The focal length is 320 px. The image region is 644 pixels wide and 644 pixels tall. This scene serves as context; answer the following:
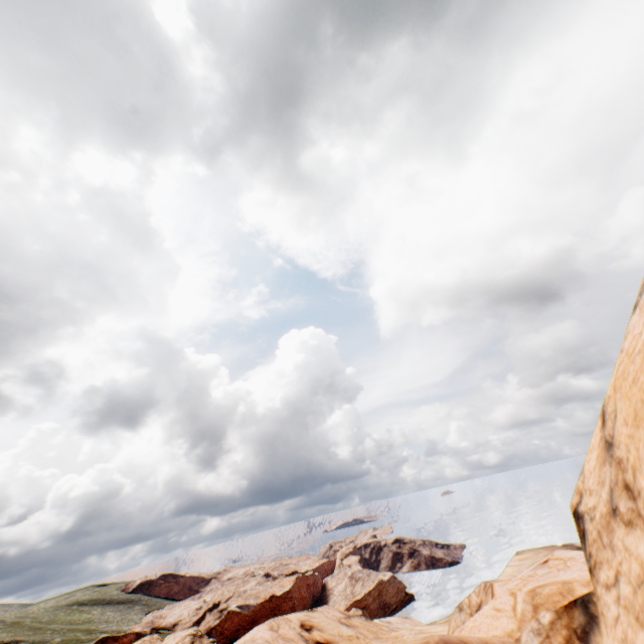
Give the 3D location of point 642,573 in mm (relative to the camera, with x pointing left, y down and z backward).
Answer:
(-3781, 2962, -3799)

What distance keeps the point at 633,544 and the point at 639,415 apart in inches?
66.6

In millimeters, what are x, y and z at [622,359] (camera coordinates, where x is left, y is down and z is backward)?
(-4558, 573, -4887)

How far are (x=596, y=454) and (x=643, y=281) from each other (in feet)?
9.58

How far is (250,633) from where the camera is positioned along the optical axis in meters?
15.8

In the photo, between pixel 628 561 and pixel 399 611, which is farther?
pixel 399 611

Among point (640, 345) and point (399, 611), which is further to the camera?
point (399, 611)

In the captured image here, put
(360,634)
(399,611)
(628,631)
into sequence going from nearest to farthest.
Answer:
(628,631), (360,634), (399,611)

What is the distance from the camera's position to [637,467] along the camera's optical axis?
3982mm

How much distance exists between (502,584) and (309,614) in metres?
12.9

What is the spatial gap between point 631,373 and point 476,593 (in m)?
12.2

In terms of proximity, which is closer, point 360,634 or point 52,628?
point 360,634

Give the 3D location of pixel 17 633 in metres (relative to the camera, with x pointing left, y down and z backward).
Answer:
(59.20, 60.57, -62.62)

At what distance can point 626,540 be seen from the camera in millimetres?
4203

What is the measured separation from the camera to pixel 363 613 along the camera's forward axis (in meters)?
72.6

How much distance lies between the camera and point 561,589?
27.5 feet

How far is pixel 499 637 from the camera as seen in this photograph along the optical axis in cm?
843

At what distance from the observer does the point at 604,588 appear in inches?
179

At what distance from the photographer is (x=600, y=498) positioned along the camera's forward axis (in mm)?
5039

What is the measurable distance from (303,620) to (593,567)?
18393 millimetres

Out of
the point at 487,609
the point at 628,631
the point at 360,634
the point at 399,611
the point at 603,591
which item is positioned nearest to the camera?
the point at 628,631

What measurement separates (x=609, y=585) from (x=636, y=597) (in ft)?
2.38

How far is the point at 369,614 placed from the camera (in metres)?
75.1
